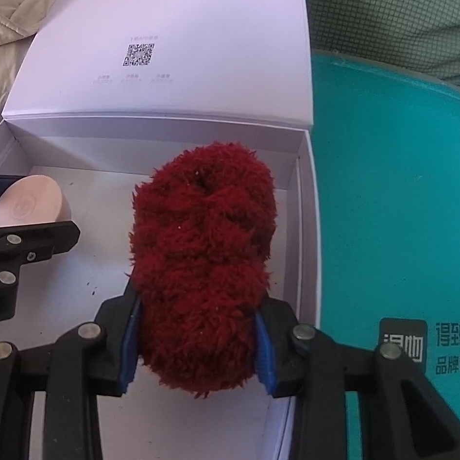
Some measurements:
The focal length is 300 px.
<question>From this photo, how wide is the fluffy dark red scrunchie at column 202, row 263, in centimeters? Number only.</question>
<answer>5.1</answer>
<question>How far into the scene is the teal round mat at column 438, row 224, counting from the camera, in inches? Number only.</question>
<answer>6.6</answer>
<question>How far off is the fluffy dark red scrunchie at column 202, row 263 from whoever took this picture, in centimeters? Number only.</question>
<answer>10.0</answer>
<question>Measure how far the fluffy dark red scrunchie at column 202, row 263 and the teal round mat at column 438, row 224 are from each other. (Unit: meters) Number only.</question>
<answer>0.195</answer>
